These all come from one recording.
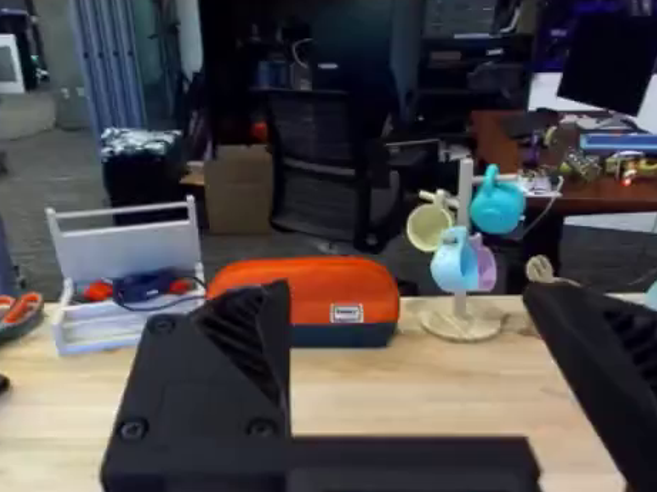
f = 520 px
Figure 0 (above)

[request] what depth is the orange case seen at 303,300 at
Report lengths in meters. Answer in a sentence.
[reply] It's 0.61m away.
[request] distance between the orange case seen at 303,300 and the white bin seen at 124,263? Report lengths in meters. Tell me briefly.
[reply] About 0.26m.
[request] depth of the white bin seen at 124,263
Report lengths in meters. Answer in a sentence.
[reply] It's 0.69m away.
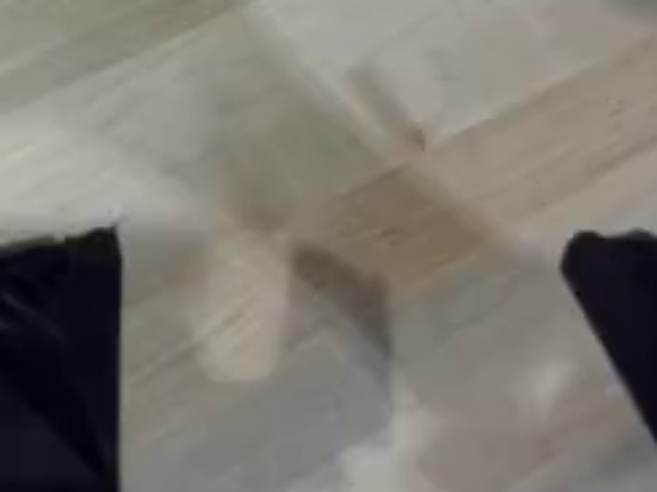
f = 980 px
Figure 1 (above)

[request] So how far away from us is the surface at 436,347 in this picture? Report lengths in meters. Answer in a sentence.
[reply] It's roughly 0.43m from the lens.
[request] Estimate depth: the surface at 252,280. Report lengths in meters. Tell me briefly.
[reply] Looks like 0.41m.
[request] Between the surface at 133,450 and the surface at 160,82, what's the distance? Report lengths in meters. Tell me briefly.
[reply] 0.15m
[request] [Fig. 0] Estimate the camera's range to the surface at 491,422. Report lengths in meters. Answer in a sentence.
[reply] I'd estimate 0.51m.
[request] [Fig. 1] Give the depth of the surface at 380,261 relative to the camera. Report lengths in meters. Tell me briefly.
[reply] Approximately 0.43m.
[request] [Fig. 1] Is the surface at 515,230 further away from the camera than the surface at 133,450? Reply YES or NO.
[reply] YES
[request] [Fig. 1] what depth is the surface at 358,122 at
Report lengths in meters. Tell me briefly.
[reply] Around 0.43m.
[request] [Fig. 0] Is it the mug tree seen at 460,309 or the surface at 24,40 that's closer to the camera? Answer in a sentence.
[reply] It's the mug tree seen at 460,309.
